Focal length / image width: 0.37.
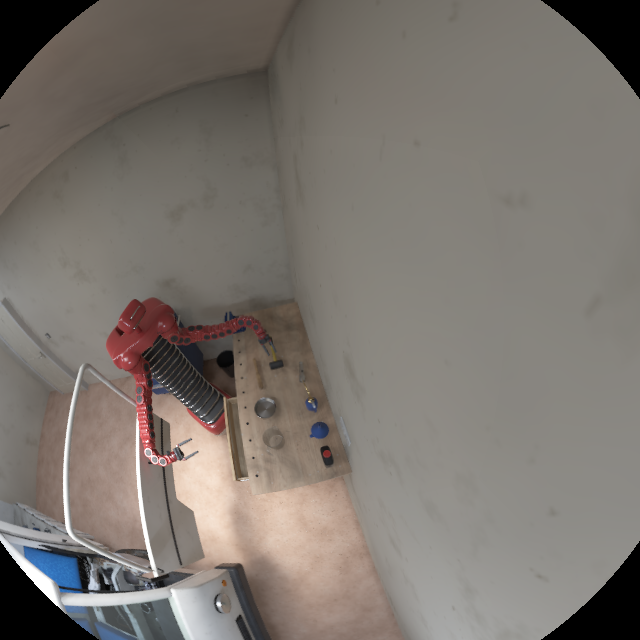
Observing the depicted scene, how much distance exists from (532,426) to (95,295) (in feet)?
9.41

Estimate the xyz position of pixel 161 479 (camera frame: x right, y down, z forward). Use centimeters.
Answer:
(-106.0, 106.6, 105.3)

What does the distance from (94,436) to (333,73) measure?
410.9cm

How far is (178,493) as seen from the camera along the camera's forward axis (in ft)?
5.38

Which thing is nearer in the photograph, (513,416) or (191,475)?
(513,416)

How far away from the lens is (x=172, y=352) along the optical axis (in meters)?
1.57

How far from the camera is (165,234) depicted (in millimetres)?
1520

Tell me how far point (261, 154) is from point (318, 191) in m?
1.17

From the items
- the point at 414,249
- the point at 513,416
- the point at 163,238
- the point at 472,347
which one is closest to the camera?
the point at 513,416

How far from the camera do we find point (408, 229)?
0.847 ft

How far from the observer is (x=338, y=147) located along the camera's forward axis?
1.227ft

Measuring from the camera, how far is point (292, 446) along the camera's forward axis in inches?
51.21

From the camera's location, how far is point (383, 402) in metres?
0.48

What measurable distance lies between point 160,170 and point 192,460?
266.6 centimetres

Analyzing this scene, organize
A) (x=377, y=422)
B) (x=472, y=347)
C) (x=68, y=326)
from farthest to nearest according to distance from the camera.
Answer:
(x=68, y=326) > (x=377, y=422) > (x=472, y=347)

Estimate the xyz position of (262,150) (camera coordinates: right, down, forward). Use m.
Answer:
(-0.405, -1.193, 1.315)

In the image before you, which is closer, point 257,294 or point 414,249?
point 414,249

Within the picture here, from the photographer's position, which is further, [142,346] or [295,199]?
[142,346]

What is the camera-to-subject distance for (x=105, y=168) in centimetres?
92.6

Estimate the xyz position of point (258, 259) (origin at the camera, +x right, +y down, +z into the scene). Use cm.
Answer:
(-54.6, -53.7, 198.4)

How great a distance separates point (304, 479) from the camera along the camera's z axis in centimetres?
115.9

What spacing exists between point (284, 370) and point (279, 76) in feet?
5.92

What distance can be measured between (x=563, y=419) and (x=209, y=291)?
2.35 metres
